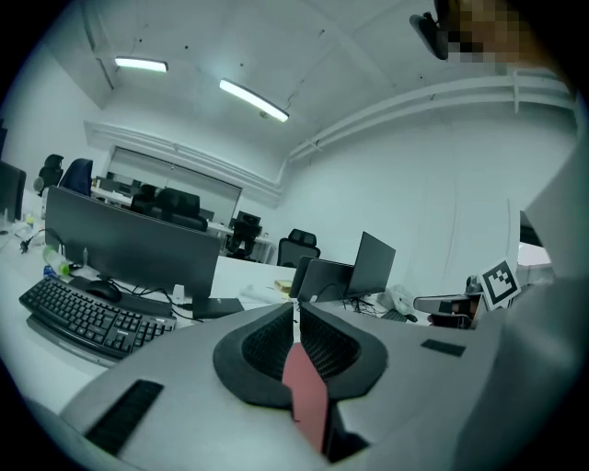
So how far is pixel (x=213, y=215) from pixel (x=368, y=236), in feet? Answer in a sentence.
Pixel (x=213, y=215) and pixel (x=368, y=236) are 11.2 ft apart.
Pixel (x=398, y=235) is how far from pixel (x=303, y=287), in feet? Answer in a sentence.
From pixel (x=303, y=287) to pixel (x=398, y=235) it is 3.9 ft.
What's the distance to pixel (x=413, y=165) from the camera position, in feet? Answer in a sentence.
Looking through the camera, pixel (x=413, y=165) is about 3.9 ft away.
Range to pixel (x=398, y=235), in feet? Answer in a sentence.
The range from the camera to pixel (x=398, y=235) is 4.0 ft.
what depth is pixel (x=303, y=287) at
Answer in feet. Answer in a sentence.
The camera is separated from pixel (x=303, y=287) by 2.1 ft.
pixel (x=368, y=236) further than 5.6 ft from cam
no
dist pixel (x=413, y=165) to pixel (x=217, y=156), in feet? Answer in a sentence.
distance from pixel (x=413, y=165) to pixel (x=217, y=156) is roughly 10.3 ft
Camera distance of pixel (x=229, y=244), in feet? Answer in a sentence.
The z-distance from the camera to pixel (x=229, y=244) is 8.4 ft.
